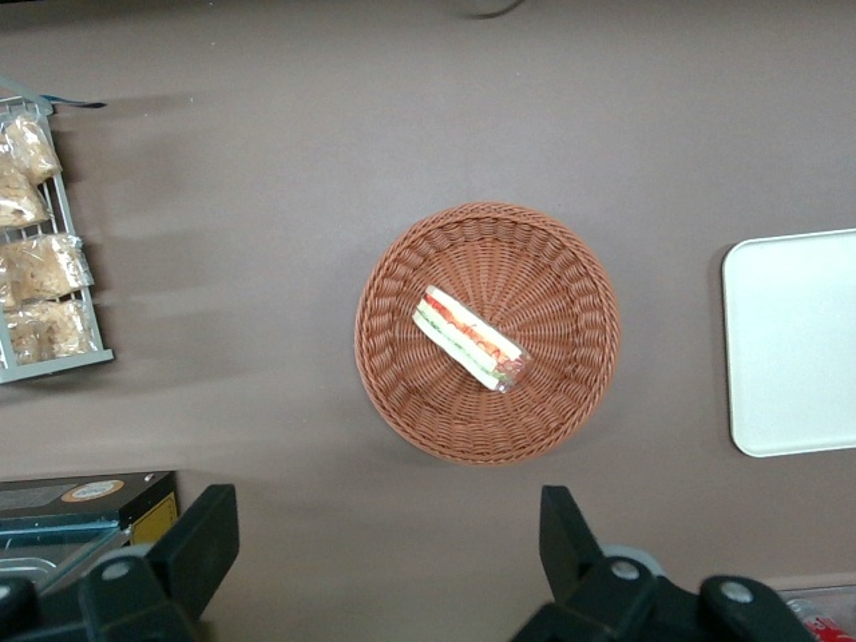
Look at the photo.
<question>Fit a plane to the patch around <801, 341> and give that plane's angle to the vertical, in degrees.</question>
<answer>90</answer>
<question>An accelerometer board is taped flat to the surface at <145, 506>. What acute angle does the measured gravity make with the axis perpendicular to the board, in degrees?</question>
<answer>88</answer>
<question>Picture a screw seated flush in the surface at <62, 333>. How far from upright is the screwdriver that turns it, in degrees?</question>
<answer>26</answer>
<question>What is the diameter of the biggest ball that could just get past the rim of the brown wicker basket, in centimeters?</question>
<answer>27</answer>
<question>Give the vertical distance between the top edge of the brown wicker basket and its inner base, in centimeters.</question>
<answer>5</answer>
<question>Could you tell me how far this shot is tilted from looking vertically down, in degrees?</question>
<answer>4</answer>
